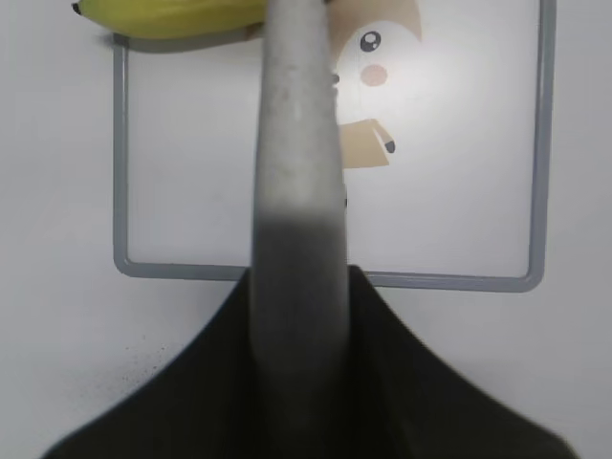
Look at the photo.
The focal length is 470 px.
estimated depth of the spot at pixel (435, 232)	24 cm
the spot at pixel (282, 314)/the spot at pixel (23, 87) closer to camera	the spot at pixel (282, 314)
the spot at pixel (427, 41) → the spot at pixel (554, 253) length	12 cm
the spot at pixel (511, 237) distance to camera	24 cm
the spot at pixel (427, 41) depth	23 cm
3D dist the spot at pixel (23, 87) to the spot at pixel (282, 314)	24 cm
